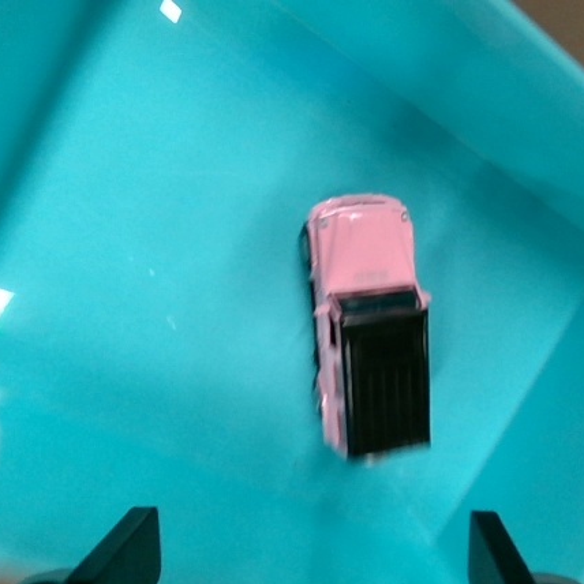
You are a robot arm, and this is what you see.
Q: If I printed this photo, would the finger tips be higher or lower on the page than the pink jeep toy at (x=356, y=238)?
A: Lower.
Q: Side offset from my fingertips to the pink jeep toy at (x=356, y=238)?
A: 1.2 cm right.
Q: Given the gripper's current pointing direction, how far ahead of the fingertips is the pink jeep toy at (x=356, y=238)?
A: 8.9 cm.
